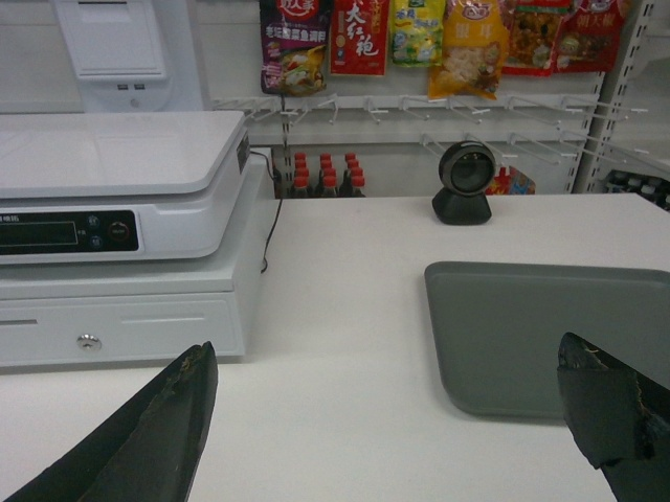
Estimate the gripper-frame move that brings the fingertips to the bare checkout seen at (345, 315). Left by 0.5 cm, down by 24.3 cm, forward by 32.0 cm
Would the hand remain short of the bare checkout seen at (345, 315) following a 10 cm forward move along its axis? Yes
